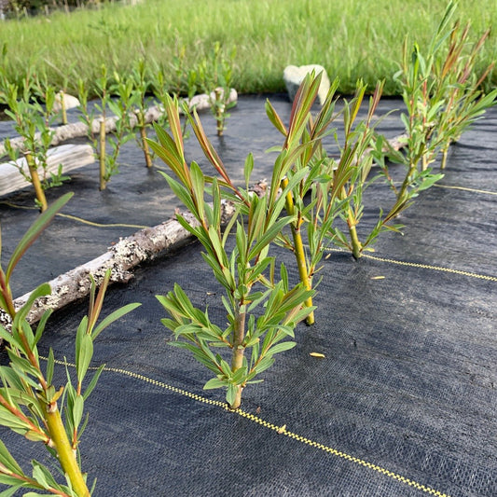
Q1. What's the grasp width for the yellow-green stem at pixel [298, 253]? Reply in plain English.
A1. To grasp the yellow-green stem at pixel [298, 253], the gripper must open about 1.2 cm.

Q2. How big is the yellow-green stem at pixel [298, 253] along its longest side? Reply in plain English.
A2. Physically, the yellow-green stem at pixel [298, 253] is about 19.4 cm in length.

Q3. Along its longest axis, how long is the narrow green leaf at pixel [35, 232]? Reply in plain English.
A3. The longest side of the narrow green leaf at pixel [35, 232] is approximately 8.9 cm.

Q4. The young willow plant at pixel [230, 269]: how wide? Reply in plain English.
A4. In reality, the young willow plant at pixel [230, 269] is 14.1 cm wide.

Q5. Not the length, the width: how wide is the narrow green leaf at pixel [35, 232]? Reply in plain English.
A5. The real-world width of the narrow green leaf at pixel [35, 232] is close to 1.0 cm.

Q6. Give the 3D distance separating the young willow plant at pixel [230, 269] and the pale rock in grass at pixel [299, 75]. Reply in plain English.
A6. Straight-line distance, the young willow plant at pixel [230, 269] to the pale rock in grass at pixel [299, 75]: 208.9 cm.

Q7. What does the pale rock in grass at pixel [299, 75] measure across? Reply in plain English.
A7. Edge to edge, the pale rock in grass at pixel [299, 75] spans 17.0 cm.

